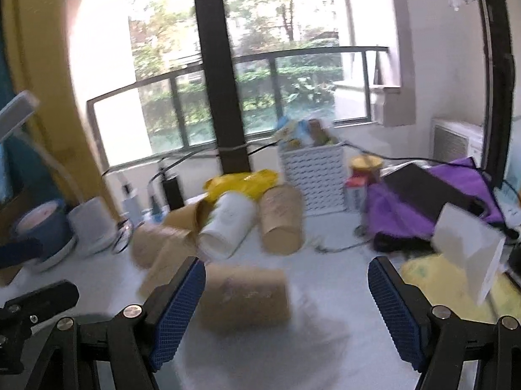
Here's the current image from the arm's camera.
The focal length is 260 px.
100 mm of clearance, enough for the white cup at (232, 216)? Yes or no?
Yes
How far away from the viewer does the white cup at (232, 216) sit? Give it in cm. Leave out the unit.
36.7
